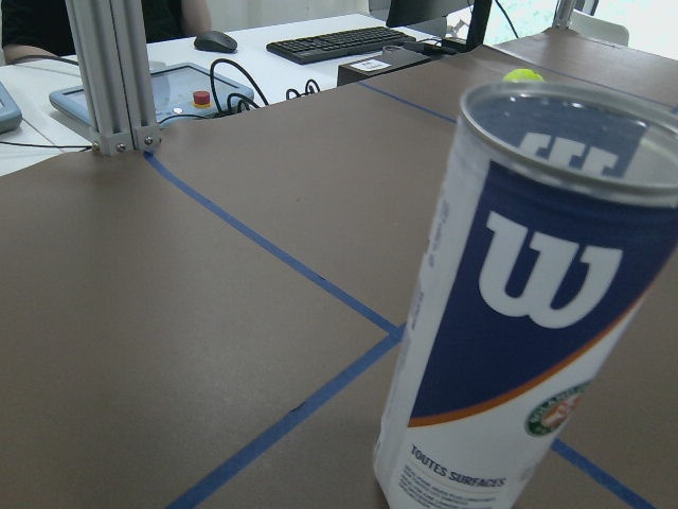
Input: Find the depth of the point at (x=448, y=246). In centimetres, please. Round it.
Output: 16 cm
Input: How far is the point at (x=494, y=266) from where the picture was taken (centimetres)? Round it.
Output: 15 cm
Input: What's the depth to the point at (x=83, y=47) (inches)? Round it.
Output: 18 in
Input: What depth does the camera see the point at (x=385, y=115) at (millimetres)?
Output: 704 mm
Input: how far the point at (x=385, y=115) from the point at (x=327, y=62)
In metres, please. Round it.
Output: 0.61 m
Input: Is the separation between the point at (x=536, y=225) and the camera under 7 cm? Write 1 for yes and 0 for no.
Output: 0
